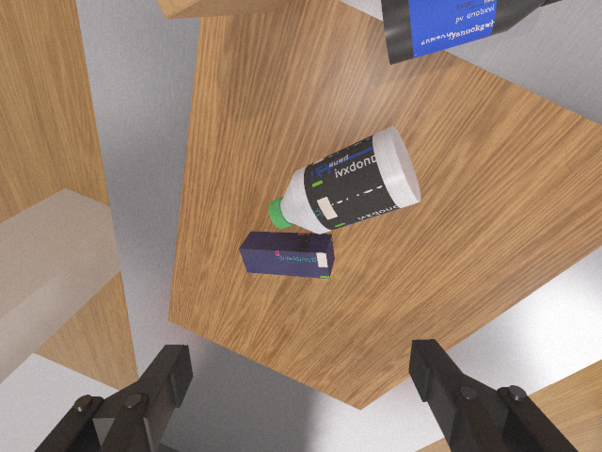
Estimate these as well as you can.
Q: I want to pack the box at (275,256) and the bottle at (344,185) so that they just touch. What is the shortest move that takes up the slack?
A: 3.1 cm
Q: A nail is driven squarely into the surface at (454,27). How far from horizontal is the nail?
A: 62°
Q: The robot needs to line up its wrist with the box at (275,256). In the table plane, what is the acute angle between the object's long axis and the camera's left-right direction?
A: 9°
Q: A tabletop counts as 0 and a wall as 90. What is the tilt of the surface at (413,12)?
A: 10°
